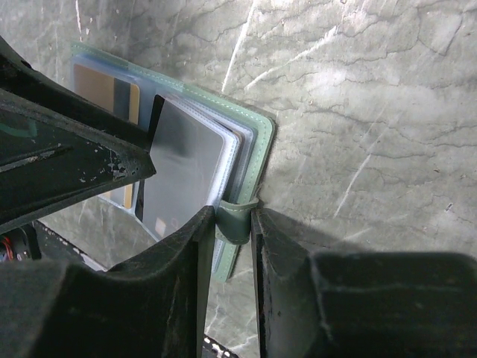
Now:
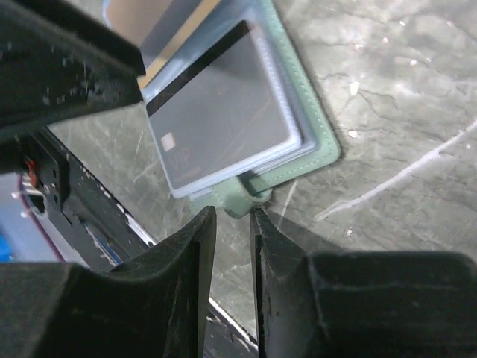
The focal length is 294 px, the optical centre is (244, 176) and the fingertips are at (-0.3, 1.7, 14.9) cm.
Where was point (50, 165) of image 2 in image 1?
[20, 236]
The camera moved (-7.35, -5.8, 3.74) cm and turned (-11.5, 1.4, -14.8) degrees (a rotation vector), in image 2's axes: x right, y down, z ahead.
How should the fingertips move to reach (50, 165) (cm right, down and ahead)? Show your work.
Match in image 1: (20, 236)
Lens distortion: small
Without the rotation = (20, 236) rotated by (11.5, -1.4, 14.8) degrees = (8, 117)
Shift in y = 117 - 165 = -48 px
Pixels from centre = 117 - 176 = -59 px
Depth = (focal length * move down - pixels from centre * move ahead) / shift = (294 * (-5.8) - (-59) * 3.74) / (-48) = (-1705.2 - (-220.66)) / (-48) = -1484.54 / (-48) = 30.9 cm
Right of the camera ≈ -20.6 cm
Down from the camera ≈ -1.2 cm
Offset = (right, down, depth) - fingertips = (-20.6, -1.2, 30.9) - (-0.3, 1.7, 14.9) = (-20.3, -2.9, 16.0) cm
Is that point where the fingertips would close? no
